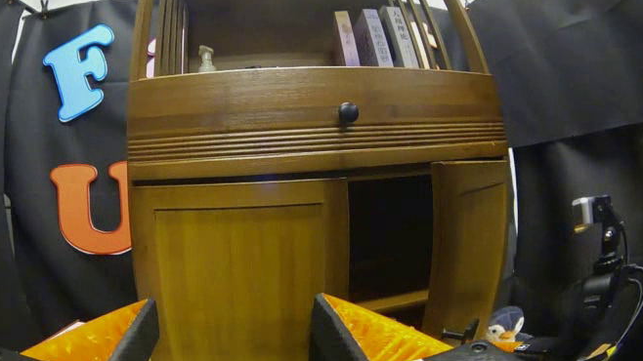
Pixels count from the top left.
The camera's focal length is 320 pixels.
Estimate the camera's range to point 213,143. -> ~34.5 centimetres
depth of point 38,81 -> ~62.5 centimetres
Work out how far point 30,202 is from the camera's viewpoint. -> ~58.9 centimetres
